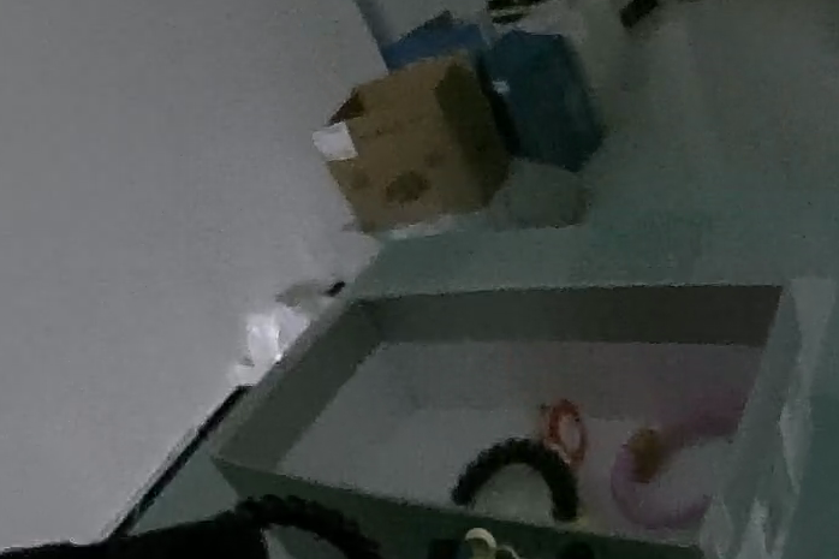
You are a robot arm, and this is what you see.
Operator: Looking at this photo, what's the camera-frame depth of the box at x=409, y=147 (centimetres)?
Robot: 110.7 centimetres
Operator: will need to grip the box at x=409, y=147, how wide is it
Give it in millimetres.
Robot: 275 millimetres
